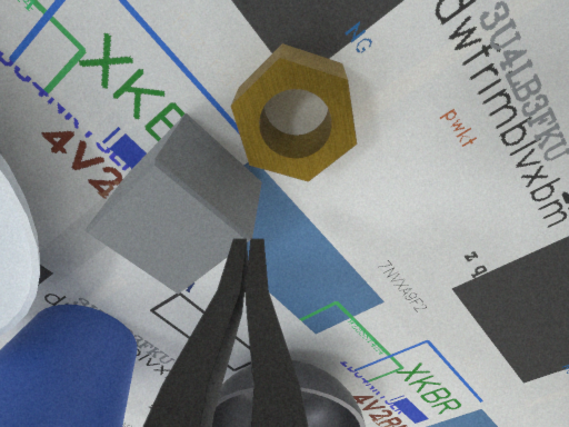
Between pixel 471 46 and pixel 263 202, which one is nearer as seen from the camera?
pixel 471 46

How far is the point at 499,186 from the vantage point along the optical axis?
0.17 metres

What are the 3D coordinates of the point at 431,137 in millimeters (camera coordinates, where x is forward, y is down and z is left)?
(154, -30, -57)

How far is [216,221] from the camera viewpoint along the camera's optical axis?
0.13 meters

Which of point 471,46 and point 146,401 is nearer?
point 471,46

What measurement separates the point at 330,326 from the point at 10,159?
17.3cm

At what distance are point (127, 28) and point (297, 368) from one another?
17.5 centimetres

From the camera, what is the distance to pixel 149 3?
131mm

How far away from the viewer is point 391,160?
0.16 metres

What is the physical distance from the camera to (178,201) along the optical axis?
0.13m

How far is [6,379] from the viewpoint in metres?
0.17

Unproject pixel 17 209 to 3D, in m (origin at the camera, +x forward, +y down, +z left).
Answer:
(0.139, -0.001, 0.094)

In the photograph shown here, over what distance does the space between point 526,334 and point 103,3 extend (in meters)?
0.25

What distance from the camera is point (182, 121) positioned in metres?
0.14

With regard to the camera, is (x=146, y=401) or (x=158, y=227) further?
(x=146, y=401)

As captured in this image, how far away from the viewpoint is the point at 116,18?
0.13 metres

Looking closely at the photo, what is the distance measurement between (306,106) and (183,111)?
0.154 ft
